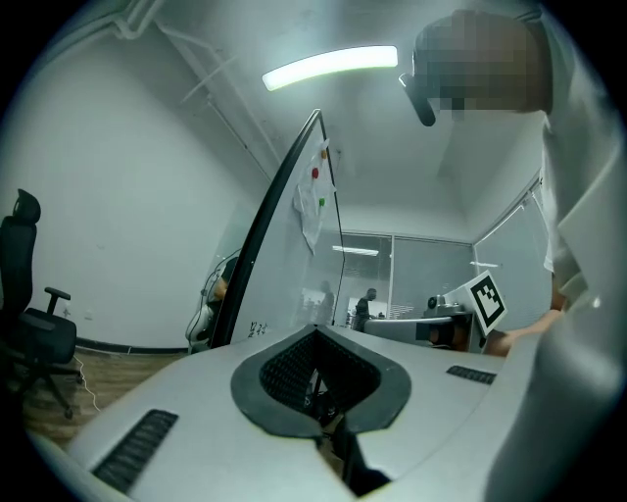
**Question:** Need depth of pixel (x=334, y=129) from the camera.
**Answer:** 1.95 m

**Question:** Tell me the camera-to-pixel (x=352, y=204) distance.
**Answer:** 2.40 m

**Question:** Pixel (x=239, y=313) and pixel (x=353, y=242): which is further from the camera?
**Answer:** pixel (x=353, y=242)

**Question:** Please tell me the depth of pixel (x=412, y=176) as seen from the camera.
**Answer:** 2.26 m

